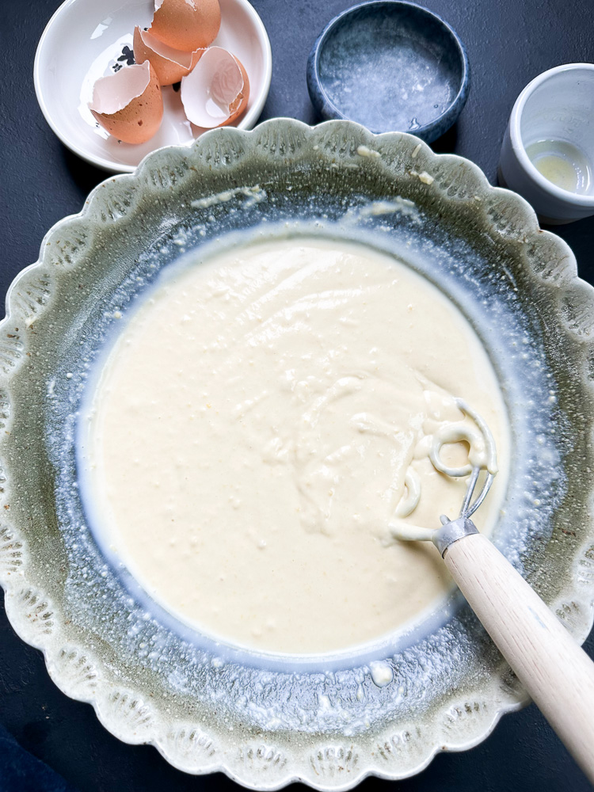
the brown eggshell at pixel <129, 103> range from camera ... 474 millimetres
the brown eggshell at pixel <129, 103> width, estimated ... 43 millimetres
